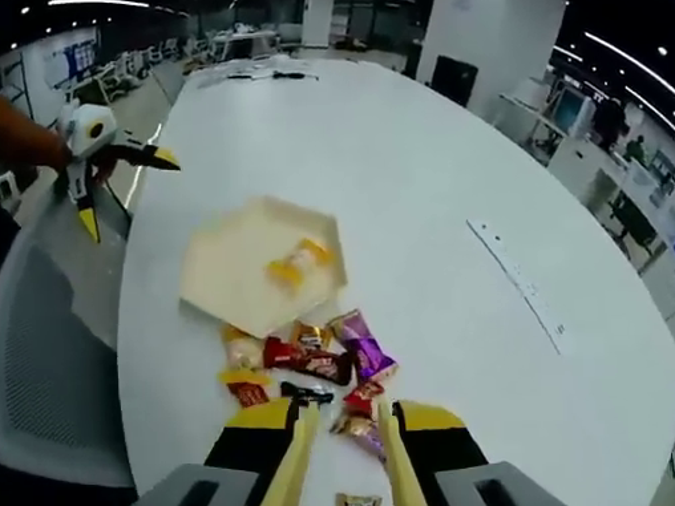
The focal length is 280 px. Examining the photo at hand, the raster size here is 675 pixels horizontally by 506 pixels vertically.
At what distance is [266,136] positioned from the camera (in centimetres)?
62.3

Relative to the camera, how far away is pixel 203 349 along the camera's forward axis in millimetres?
275

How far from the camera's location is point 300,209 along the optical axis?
0.398 m

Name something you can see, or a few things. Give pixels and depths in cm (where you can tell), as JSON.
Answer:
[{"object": "snacks", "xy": [312, 359], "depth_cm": 27.2}, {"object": "thin strip", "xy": [512, 279], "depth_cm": 39.5}, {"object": "chair", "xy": [47, 379]}, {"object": "tray", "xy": [226, 279], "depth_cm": 33.5}]

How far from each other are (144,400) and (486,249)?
21.45 inches

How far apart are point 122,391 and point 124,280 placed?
0.540 feet

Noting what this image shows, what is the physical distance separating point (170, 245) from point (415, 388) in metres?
0.386

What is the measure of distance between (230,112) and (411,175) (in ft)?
1.888

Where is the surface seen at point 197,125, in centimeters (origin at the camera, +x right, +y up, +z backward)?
(-39.5, 36.9, -66.8)

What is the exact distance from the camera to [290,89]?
0.926 metres

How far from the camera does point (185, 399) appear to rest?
23.4cm

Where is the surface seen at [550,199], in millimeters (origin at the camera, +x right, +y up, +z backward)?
(602, 169, -623)

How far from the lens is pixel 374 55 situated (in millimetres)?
4897

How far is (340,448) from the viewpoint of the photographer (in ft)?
0.729

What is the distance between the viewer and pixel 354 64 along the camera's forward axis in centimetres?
148.9

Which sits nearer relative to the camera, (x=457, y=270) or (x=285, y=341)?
(x=285, y=341)

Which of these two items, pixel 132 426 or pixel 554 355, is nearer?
pixel 132 426

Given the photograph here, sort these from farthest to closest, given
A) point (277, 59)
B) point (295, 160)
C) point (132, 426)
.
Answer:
point (277, 59), point (295, 160), point (132, 426)
